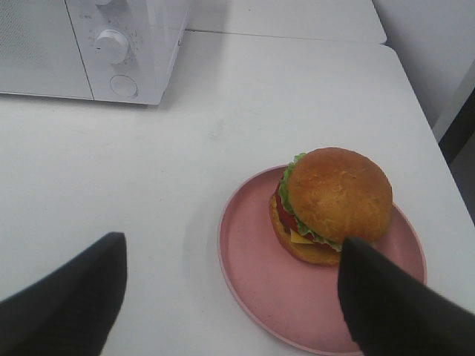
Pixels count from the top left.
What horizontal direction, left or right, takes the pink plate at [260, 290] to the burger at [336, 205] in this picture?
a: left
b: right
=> b
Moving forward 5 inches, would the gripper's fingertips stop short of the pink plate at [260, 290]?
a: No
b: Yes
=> b
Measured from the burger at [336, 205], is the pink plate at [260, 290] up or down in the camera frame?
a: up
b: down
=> b
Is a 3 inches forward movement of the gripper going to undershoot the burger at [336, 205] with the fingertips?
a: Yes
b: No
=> a
